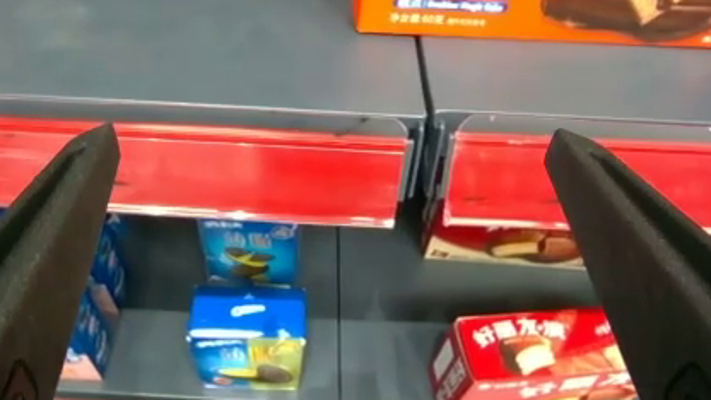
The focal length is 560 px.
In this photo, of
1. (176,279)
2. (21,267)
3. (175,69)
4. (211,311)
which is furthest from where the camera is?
(176,279)

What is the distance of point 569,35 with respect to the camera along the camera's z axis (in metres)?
0.264

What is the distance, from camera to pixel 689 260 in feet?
0.307

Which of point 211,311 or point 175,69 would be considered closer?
point 175,69

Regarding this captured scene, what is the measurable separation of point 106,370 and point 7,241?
20.81 inches

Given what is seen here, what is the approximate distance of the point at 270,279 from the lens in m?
0.586

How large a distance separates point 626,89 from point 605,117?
23 millimetres

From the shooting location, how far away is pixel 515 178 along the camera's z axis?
24.1 centimetres

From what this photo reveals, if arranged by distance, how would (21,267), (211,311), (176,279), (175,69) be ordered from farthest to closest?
(176,279), (211,311), (175,69), (21,267)

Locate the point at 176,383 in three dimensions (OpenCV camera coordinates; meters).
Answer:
(-0.177, 0.181, 0.549)

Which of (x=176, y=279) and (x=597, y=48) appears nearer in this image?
(x=597, y=48)

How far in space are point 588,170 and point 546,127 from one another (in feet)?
0.438

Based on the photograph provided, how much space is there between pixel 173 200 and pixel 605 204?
0.185m

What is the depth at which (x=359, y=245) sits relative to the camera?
67.6 cm

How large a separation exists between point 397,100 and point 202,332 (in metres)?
0.315

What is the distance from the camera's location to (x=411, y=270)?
26.16 inches

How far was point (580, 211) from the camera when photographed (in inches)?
4.55

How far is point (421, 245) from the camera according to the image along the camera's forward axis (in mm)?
685

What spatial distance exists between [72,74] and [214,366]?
1.151ft

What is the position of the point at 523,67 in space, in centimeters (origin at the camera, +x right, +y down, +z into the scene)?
(7.4, -5.9, 25.4)

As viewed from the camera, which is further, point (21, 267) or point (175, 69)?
point (175, 69)

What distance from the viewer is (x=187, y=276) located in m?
0.614

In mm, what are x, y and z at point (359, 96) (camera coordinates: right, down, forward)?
(1, -44, 234)
